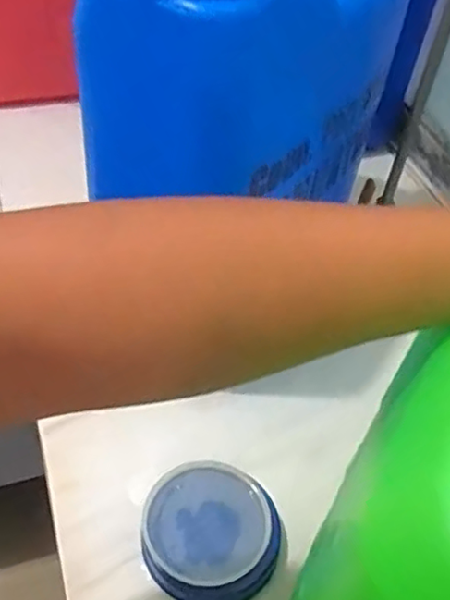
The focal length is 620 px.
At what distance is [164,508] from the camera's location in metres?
0.539

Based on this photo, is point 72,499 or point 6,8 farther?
point 6,8

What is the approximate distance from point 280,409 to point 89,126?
32.9 centimetres

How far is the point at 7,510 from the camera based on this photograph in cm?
136.8

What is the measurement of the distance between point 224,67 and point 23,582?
120.0 cm

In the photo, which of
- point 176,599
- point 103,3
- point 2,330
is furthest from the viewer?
point 176,599

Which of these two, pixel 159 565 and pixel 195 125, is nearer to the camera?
pixel 159 565

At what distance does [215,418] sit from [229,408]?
0.018 metres

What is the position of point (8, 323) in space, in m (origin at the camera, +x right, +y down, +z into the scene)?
(-0.078, 0.008, 0.222)

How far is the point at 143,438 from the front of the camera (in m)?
0.623

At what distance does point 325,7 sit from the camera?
0.485 metres

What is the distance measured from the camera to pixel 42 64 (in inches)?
37.97

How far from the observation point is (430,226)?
0.859ft

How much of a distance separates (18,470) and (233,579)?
0.682 m

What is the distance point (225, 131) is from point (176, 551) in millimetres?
374

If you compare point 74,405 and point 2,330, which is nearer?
point 2,330

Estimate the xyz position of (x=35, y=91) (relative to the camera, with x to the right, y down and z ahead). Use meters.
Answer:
(-0.304, -0.333, 0.997)

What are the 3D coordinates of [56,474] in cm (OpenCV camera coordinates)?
(-16.0, 16.6, 57.9)

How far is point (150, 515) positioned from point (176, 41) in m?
0.393

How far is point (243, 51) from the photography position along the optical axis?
1.639ft

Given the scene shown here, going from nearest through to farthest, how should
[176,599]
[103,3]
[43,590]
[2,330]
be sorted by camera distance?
1. [2,330]
2. [103,3]
3. [176,599]
4. [43,590]

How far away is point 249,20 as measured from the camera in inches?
18.67

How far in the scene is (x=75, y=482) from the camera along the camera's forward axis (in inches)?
22.82
